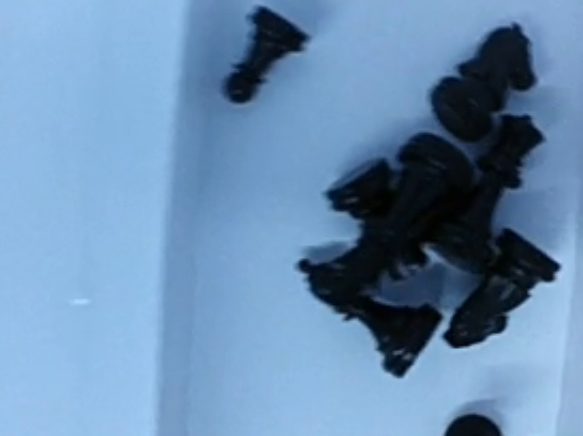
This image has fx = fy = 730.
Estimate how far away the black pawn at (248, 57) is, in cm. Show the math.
Real span ≈ 2.2 cm
Edges: (224, 82), (286, 20)
Apparent span = √((286 − 224)² + (82 − 20)²) = 88 px
Distance from the camera = focal length × real span / apparent span = 730 × 2.2 / 88 = 18.3 cm
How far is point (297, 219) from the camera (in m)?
0.181
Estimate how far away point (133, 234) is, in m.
0.183
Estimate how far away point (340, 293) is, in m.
0.171
